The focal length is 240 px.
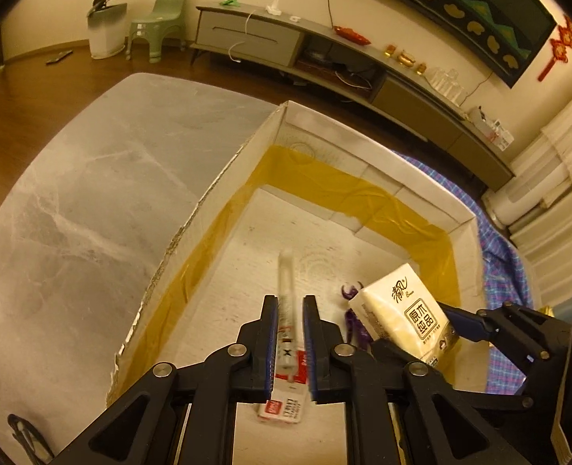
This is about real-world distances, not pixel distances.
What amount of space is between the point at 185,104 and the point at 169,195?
0.641ft

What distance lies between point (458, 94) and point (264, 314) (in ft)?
5.63

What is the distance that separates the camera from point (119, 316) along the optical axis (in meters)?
0.18

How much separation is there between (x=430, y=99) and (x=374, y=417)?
148.7 centimetres

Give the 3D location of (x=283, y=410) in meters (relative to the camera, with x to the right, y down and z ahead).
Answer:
(-0.003, 0.148, 0.164)

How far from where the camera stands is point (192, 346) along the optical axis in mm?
184

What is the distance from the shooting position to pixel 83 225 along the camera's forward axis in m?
0.20

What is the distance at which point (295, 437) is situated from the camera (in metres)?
0.16

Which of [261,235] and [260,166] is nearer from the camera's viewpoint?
[260,166]

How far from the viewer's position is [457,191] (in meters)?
0.42

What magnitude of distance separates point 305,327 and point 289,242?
0.553ft

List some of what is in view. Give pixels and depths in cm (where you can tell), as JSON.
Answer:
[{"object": "white tissue pack", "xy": [405, 314], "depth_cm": 13.2}, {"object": "open white cardboard box", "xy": [370, 175], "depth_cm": 21.6}, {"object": "blue plaid cloth", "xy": [500, 263]}, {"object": "slim white tube", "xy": [286, 289]}, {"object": "purple hair clip", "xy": [352, 314]}]

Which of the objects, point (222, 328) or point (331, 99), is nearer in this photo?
point (222, 328)

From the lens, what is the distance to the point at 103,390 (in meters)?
0.14

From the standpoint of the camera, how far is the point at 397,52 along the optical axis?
1116mm

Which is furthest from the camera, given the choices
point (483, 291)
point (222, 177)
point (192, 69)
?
point (192, 69)

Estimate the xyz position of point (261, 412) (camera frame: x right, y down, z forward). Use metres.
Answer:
(-0.021, 0.146, 0.159)

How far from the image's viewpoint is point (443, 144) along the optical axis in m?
1.20
